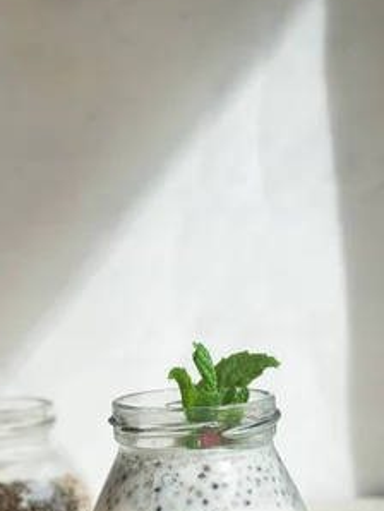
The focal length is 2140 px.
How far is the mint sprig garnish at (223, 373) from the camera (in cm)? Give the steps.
Edge pixels: (168, 377), (279, 363)
Real span ≈ 3.8 cm
Span in the image = √((279 − 168)² + (377 − 363)²) = 112 px
Distance from the camera = focal length × real span ÷ span in the image = 2140 × 3.8 ÷ 112 = 72.6 cm
